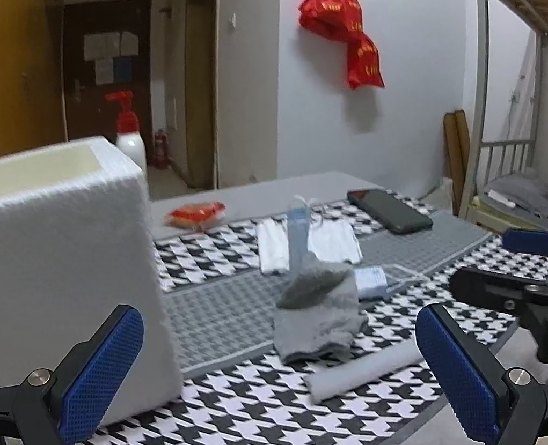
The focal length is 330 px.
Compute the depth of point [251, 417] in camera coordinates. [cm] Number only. 19.6
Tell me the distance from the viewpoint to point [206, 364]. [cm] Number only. 23.9
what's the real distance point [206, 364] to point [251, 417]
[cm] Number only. 6.1
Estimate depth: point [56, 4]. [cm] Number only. 207.8
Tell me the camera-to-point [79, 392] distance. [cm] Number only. 6.5
